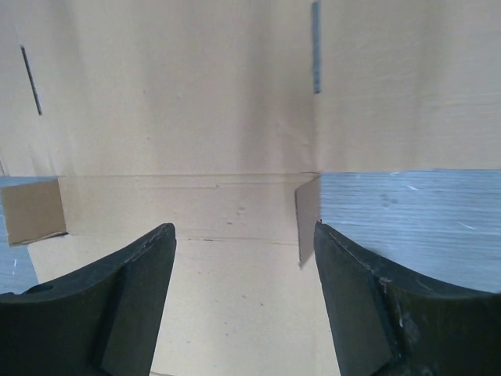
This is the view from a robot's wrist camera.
> How far is the cardboard near column 34, row 213 from my fingertips (cm)? Digits only.
24.4
